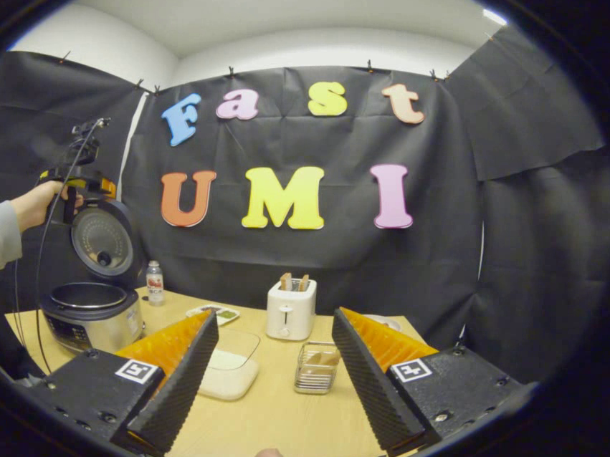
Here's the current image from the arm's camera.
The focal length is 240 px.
> How do the rice cooker @ (92,314) and the toaster @ (290,309) compare, which is closer to the camera? Answer in a sentence.
In this photo, of the rice cooker @ (92,314) and the toaster @ (290,309), the one closer to the camera is the rice cooker.
> What's the range from the camera to the spot at (139,324)? Tell me briefly.
The camera is separated from the spot at (139,324) by 40.4cm.
> I need to know: is the chopstick holder @ (317,368) over 59cm from the camera? Write 1 for yes and 0 for no.
0
> Measure the rice cooker @ (92,314) to the toaster @ (290,309), straight line. Answer in a sentence.
The toaster @ (290,309) lies at a distance from the rice cooker @ (92,314) of about 48.7cm.
> Could you figure out which of the spot at (223,153) and the spot at (287,293) is farther away? Answer in a sentence.
Looking at the spot at (223,153) and the spot at (287,293), the one further back is the spot at (223,153).
> Find the depth of the spot at (233,169). Tell me briefly.
The camera is separated from the spot at (233,169) by 101.4cm.
